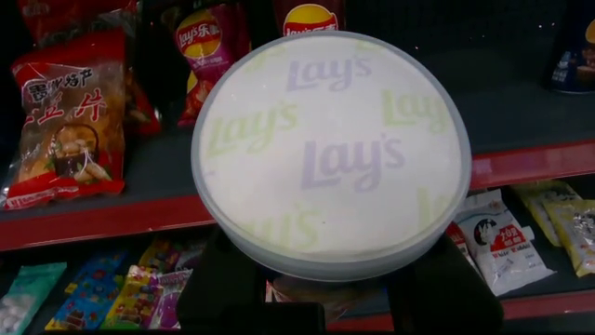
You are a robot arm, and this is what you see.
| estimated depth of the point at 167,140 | 47.7 cm |
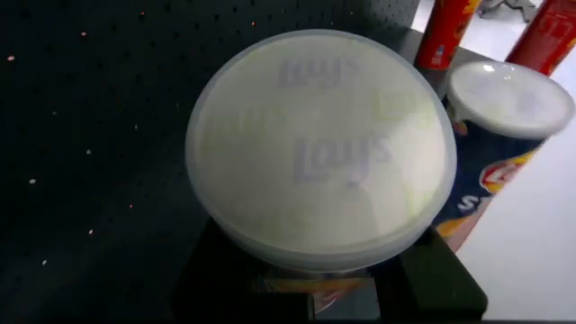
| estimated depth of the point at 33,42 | 21.6 cm |
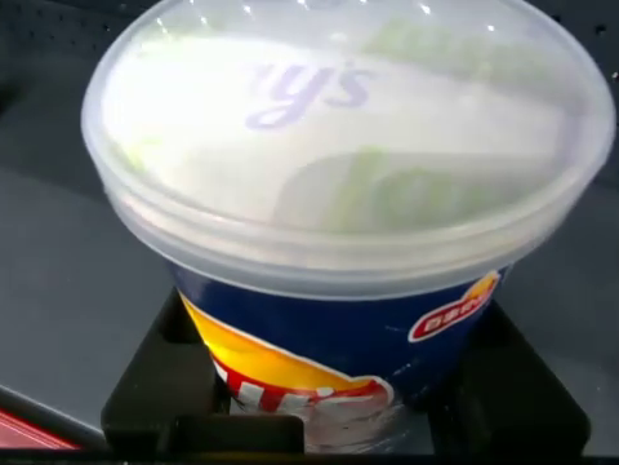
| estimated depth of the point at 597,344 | 26.6 cm |
